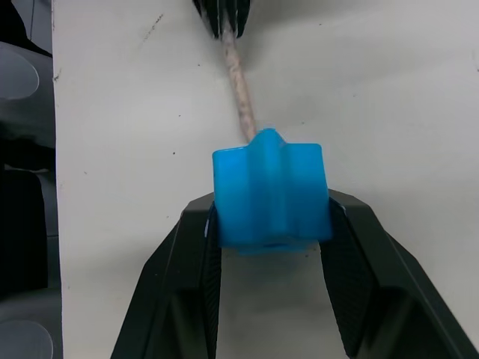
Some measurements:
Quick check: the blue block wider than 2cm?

yes

